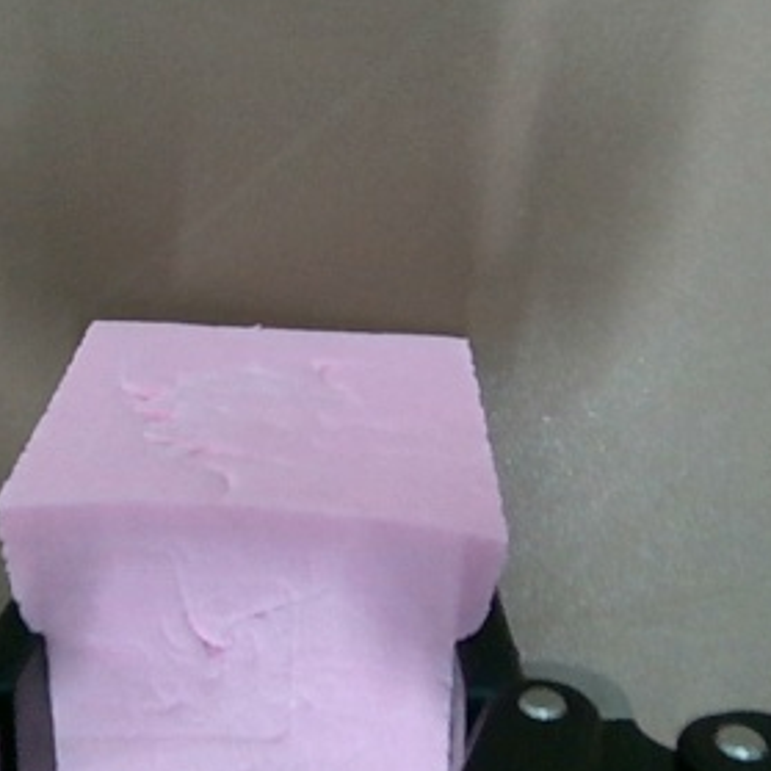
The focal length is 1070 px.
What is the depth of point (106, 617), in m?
0.129
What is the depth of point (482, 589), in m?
0.127
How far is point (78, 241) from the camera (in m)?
0.184
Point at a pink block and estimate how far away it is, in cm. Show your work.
Pixel: (261, 617)
Endpoints: (20, 609), (487, 609)
Apparent size = 487 - 20 = 467 px
Actual size ≈ 5.7 cm
Depth = focal length * actual size / apparent size = 1070 * 5.7 / 467 = 13.1 cm
